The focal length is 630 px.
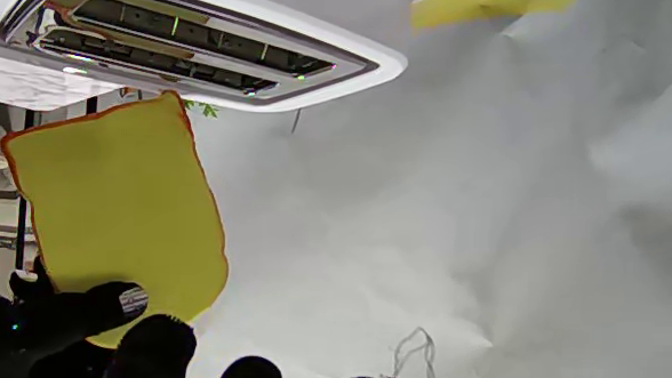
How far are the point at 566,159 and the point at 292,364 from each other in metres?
0.46

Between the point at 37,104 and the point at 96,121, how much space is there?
2.473 feet

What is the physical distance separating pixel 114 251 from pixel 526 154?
0.65 meters

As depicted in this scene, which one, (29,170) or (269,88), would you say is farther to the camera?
(269,88)

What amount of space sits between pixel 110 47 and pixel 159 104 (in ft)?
0.28

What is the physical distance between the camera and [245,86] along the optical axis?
1.169 feet

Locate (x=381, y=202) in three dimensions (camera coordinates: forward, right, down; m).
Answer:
(0.904, 0.057, 0.019)

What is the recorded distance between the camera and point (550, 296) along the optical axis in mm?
833

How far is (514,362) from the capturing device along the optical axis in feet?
2.74

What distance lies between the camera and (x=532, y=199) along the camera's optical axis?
0.86m

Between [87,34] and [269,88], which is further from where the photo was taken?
[269,88]

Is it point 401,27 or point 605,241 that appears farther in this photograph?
point 605,241

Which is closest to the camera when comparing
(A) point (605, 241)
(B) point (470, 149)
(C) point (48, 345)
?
(C) point (48, 345)

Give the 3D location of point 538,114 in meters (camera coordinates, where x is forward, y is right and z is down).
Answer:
(0.871, 0.251, -0.096)

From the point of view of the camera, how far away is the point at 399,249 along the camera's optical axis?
35.13 inches

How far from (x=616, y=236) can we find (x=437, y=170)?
0.22m

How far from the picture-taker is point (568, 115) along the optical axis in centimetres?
86.1

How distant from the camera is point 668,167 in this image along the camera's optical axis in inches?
31.29

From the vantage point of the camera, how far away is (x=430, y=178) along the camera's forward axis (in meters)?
0.89

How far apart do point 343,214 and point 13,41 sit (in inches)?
26.61

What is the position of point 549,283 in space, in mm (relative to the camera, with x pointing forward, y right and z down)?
(835, 250, 115)

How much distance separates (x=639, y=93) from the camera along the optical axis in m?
0.82

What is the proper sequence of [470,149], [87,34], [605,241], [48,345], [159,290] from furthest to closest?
[470,149] > [605,241] > [159,290] > [48,345] > [87,34]
